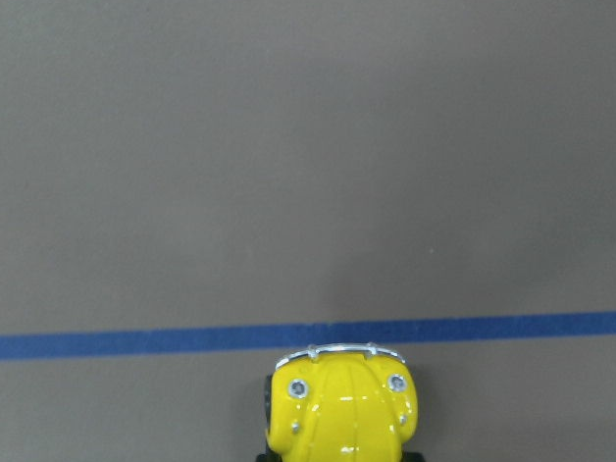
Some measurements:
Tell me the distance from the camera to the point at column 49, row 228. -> about 17.9 centimeters
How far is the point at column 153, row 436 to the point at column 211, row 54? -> about 15.6 centimeters
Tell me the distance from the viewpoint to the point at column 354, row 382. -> about 13.9 centimeters
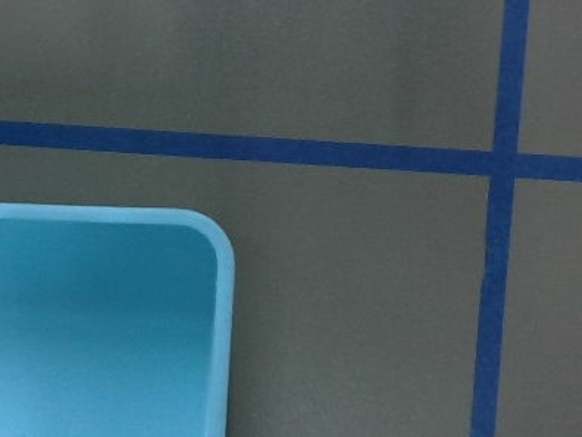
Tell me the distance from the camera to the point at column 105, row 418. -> about 28.5 centimeters
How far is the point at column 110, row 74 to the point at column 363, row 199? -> about 11.8 centimeters
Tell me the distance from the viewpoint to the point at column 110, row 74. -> about 27.7 centimeters
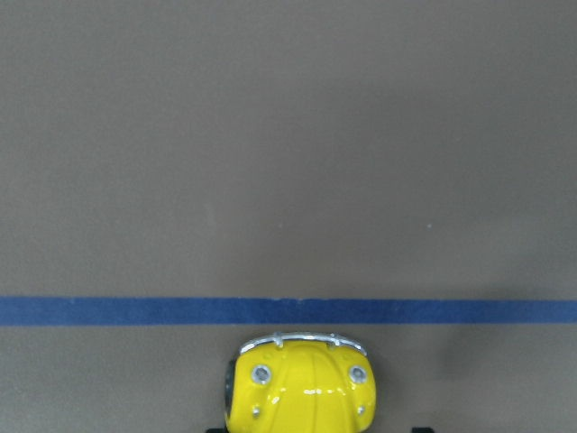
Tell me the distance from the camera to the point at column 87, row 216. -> about 12.5 centimeters
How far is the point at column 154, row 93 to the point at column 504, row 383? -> about 17.9 centimeters
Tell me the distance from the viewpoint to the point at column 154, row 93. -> about 11.9 centimeters
